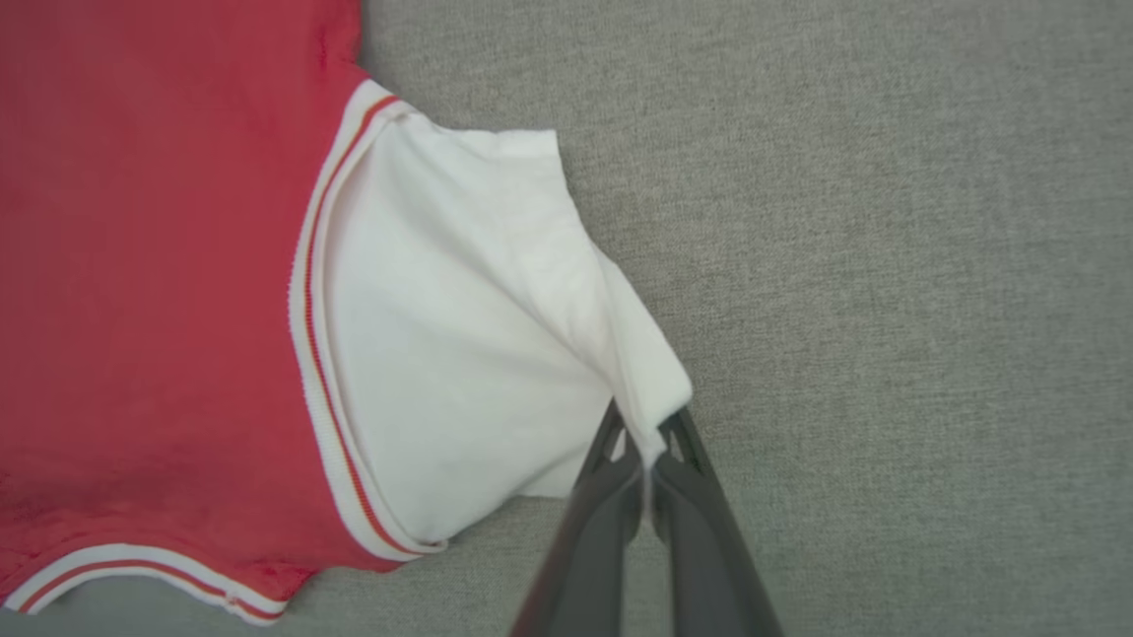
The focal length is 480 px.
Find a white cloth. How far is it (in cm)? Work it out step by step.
Position in the image: (495, 331)
Endpoints: (410, 113), (554, 495)
Size in the image = sqrt((554 - 410)^2 + (495 - 113)^2) = 408 px
Real size: about 12.2 cm
Distance = focal length * real size / size in the image = 480 * 12.2 / 408 = 14.4 cm
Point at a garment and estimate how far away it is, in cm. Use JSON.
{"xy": [197, 119], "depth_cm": 16.6}
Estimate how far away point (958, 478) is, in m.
0.133
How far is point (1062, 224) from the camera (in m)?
0.135
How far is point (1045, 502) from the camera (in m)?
0.131
